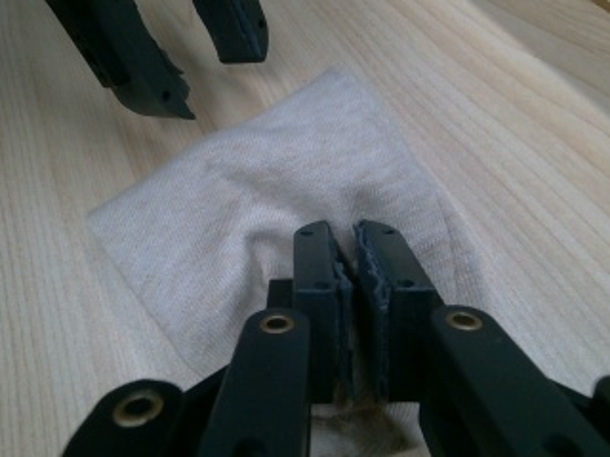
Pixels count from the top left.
Depth comparison between the point at (65, 345) and the point at (588, 37): which is farther? The point at (588, 37).
Between the point at (65, 345) and the point at (580, 48), how far is it? 20.7cm.
Tell me how far into the scene the point at (454, 176) sits, measured from the camera. 13.5cm.
Who's closer to the camera, the point at (162, 44) or the point at (81, 349)? The point at (81, 349).
What's the z-distance of the point at (580, 48) from the camera? 15.9cm.
Can you tell how far the point at (37, 185) is from the camera? 14.3cm.
